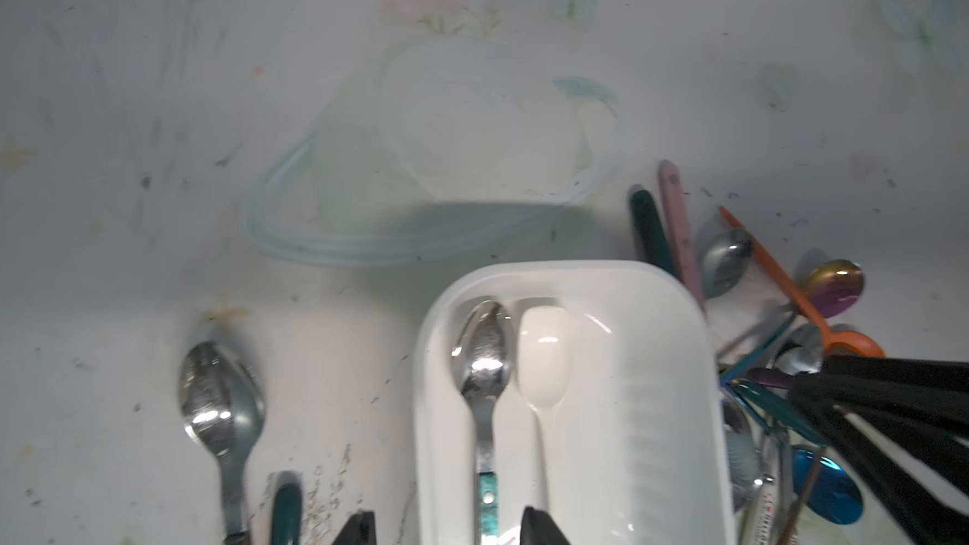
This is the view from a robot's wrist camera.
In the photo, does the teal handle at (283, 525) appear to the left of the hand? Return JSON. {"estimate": true}
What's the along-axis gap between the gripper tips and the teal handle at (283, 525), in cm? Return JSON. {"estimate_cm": 7}
